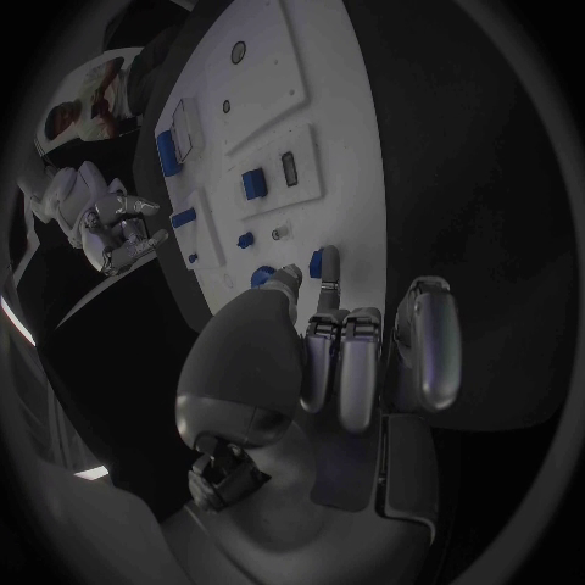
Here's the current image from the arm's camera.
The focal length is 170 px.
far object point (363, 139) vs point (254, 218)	point (254, 218)
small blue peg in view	True.
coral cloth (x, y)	Coral cloth not found.
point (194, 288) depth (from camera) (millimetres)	402
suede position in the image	Suede not visible.
